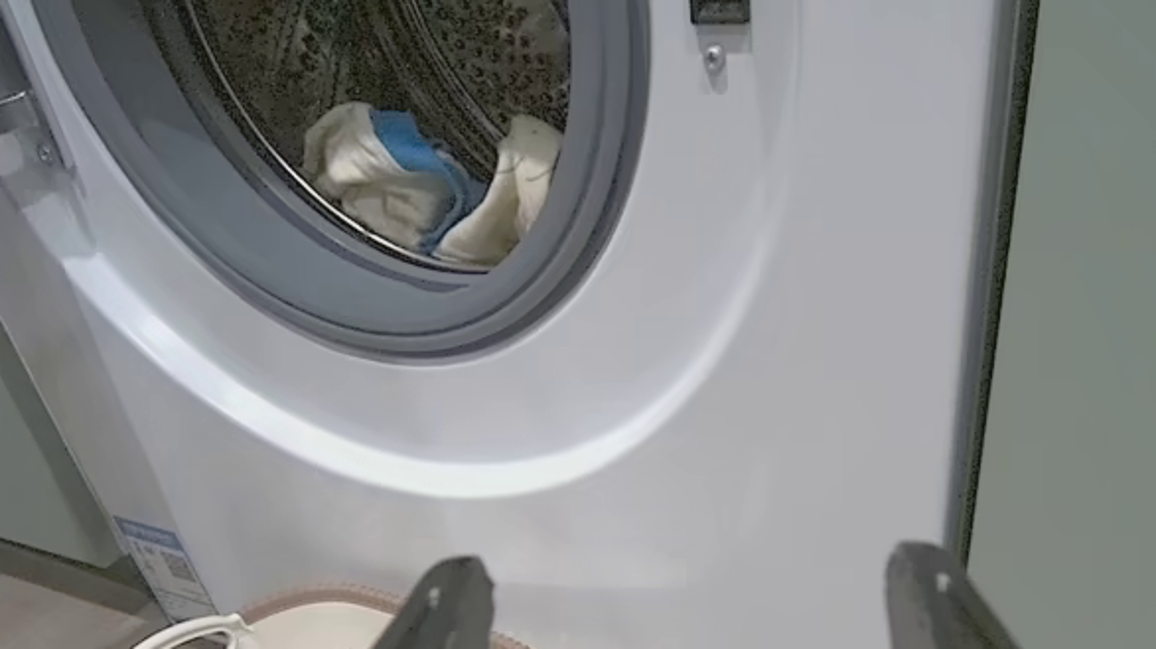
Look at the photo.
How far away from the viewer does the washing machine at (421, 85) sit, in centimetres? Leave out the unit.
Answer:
51.7
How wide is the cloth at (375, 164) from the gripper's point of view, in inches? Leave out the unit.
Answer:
3.5
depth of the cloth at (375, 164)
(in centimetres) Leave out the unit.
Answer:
53.3
